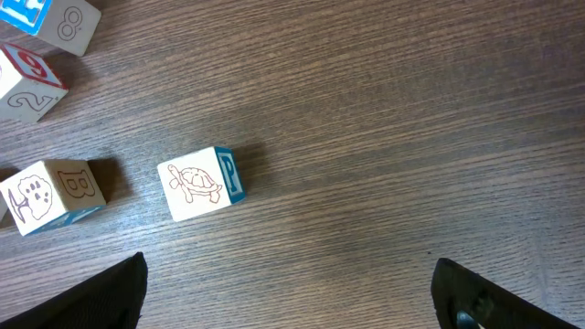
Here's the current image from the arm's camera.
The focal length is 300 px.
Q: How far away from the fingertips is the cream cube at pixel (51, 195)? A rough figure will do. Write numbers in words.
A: Five inches
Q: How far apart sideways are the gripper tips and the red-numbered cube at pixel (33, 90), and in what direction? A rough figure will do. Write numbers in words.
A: Six inches to the left
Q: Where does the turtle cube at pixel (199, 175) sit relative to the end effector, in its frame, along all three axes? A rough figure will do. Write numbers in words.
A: Two inches to the left, zero inches up and two inches forward
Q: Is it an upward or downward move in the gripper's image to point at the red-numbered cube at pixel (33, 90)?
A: Up
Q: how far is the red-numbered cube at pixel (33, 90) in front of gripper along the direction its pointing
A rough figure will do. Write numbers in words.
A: Four inches
